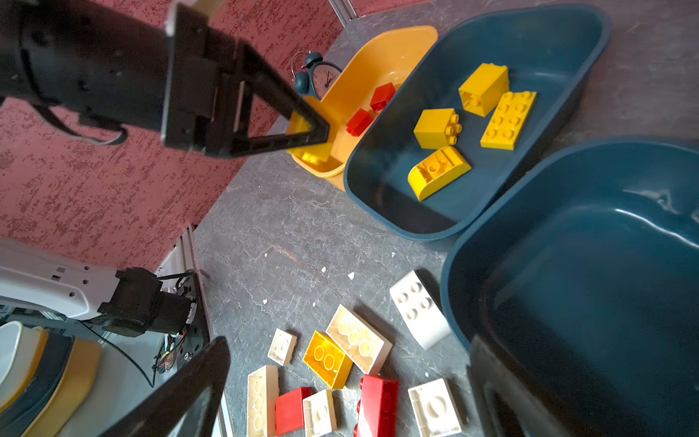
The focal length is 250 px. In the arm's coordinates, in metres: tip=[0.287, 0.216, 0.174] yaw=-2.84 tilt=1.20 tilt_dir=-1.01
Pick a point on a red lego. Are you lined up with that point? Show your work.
Red lego: pixel (382, 90)
Going straight down, the gripper lands at: (451, 382)
Error right in the picture ~ -0.002 m
Error up in the picture ~ 0.386 m
Picture right, in the arm's axes = (cos(yaw), sin(yaw)) = (cos(-2.84), sin(-2.84)) = (-0.955, -0.297)
Picture up, in the arm's axes = (-sin(yaw), cos(yaw)) = (0.297, -0.955)
Move = error right * picture right + error up * picture up = -0.002 * (-0.955, -0.297) + 0.386 * (0.297, -0.955) = (0.117, -0.368) m
Goal = tip + move = (0.287, 0.216) + (0.117, -0.368) = (0.404, -0.152) m
Distance to move = sqrt(0.117**2 + (-0.368)**2) = 0.386 m
Lined up (within 0.02 m)? 0.386 >= 0.02, so no
